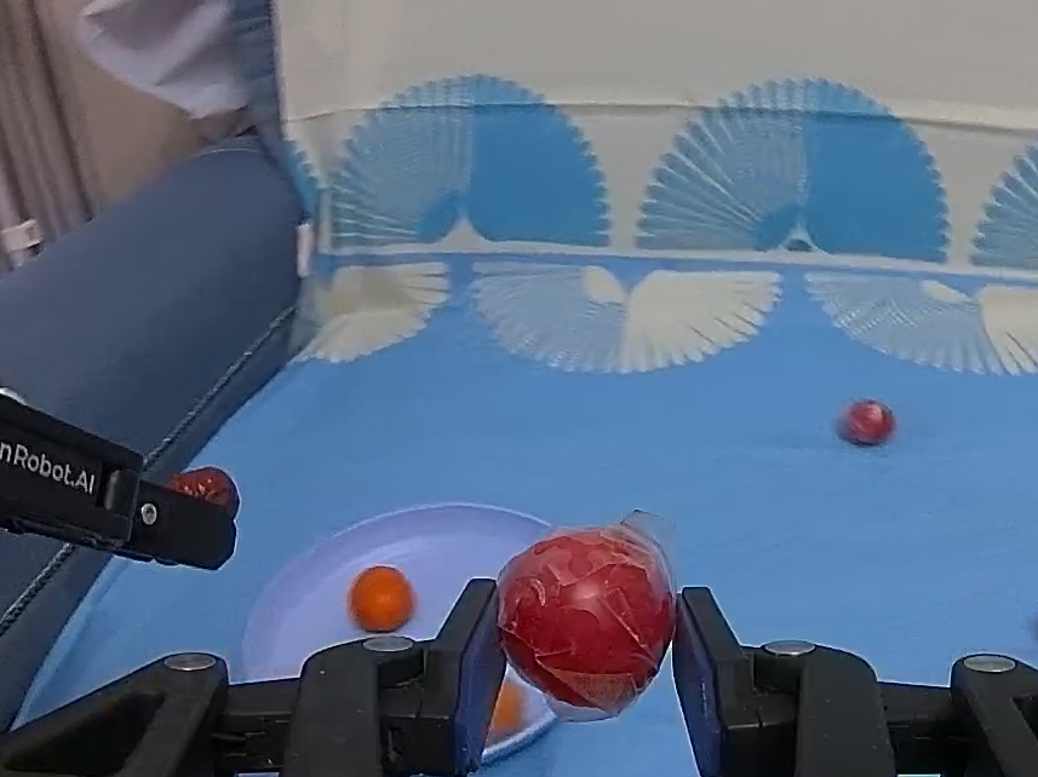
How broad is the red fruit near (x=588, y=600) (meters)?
About 0.025 m
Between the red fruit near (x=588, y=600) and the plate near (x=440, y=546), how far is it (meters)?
About 0.429 m
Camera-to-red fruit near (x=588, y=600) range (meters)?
About 0.125 m
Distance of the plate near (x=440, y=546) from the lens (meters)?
About 0.539 m
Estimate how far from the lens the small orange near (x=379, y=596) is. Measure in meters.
About 0.486 m
